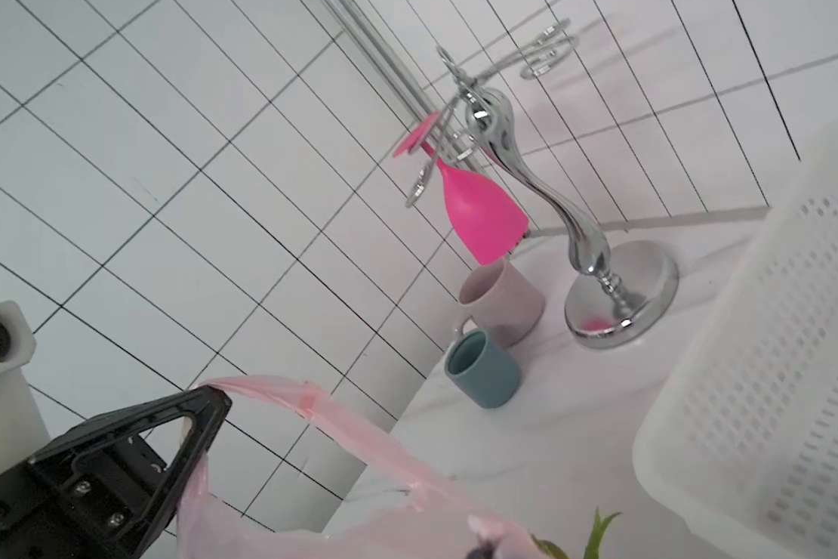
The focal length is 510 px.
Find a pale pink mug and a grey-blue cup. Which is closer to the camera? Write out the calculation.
Pale pink mug: at (502, 302), depth ≈ 69.7 cm
Grey-blue cup: at (482, 369), depth ≈ 62.5 cm
Compare the depths: 62.5 < 69.7
Closer to the camera: grey-blue cup
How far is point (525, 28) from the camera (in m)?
0.62
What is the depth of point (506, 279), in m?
0.70
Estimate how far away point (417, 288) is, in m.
0.88
